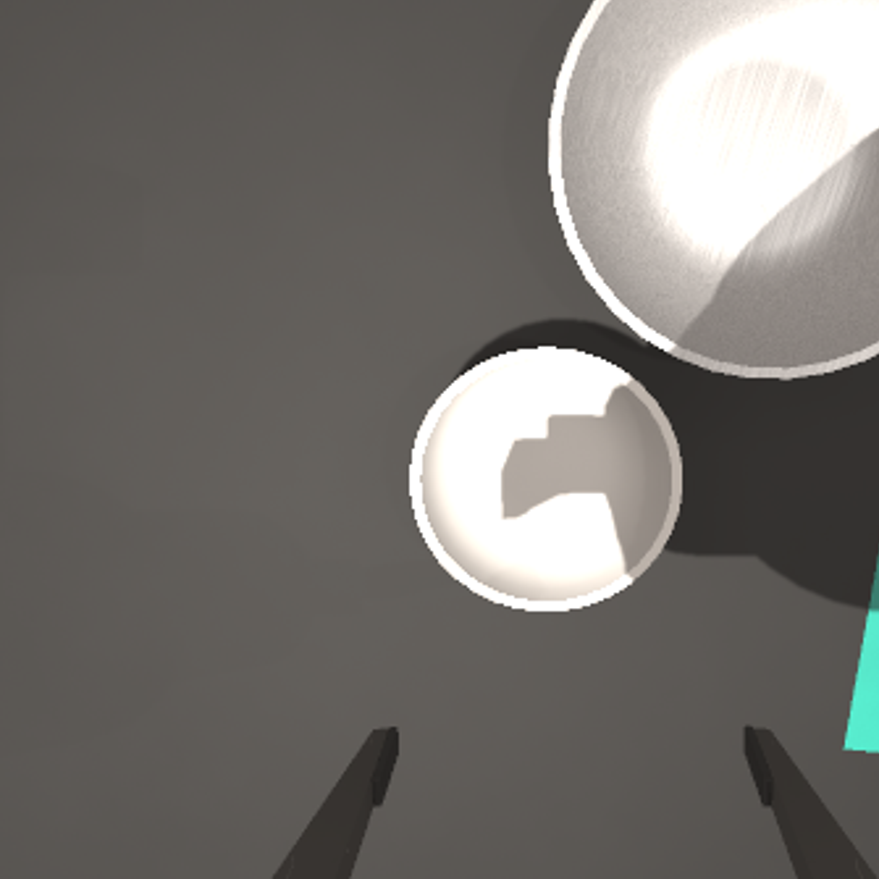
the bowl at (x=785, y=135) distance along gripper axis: 0.106m
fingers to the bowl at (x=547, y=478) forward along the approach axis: 0.103m
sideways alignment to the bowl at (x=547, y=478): 0.007m left
